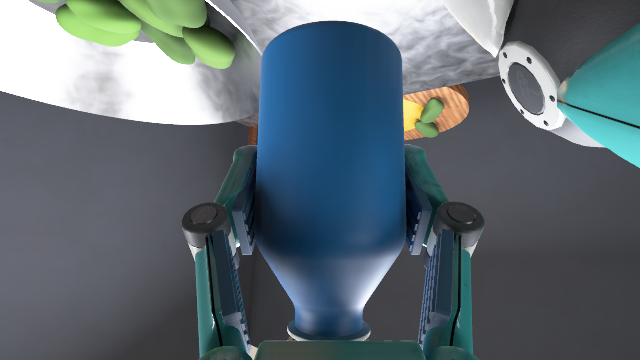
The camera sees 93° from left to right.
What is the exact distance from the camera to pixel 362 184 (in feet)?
0.318

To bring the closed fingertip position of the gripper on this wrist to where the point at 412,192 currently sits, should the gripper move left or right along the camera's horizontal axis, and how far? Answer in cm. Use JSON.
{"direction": "right", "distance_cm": 3.0}

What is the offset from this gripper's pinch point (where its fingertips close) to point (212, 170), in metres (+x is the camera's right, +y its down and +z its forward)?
(-1.050, -0.093, 2.815)

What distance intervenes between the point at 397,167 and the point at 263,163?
0.157ft

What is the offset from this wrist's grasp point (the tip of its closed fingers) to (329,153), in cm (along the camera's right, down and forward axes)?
(-0.1, -0.9, -4.0)

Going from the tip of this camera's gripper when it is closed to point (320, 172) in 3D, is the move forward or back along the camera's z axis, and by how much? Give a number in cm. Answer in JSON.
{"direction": "back", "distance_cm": 4.0}

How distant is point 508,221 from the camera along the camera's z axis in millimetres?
2007

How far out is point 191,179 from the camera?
9.096 ft

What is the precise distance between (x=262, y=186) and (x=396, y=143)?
5.0cm

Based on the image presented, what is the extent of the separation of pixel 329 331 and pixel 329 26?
0.105m

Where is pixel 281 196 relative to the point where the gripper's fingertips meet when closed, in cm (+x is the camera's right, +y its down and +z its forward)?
(-1.7, 0.5, -3.6)

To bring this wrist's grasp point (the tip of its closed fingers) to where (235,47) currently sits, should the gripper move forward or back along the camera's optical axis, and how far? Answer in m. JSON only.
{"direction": "forward", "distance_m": 0.635}

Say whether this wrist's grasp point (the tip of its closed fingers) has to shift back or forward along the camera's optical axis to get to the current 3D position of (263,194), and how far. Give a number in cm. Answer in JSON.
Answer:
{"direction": "back", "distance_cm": 2.9}

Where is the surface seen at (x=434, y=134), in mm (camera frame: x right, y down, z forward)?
(620, -246, 1644)

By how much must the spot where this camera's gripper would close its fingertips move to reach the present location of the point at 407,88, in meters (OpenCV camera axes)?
(0.314, -0.334, 0.969)

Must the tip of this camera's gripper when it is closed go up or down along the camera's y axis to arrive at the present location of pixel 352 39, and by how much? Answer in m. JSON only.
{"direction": "up", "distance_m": 0.048}

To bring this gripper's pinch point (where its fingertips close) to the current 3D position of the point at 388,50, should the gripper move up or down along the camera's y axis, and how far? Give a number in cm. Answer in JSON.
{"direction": "up", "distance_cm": 4.7}

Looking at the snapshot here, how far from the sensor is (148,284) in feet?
8.021

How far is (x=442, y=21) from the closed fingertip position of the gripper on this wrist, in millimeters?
771

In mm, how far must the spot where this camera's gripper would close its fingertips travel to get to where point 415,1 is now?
703
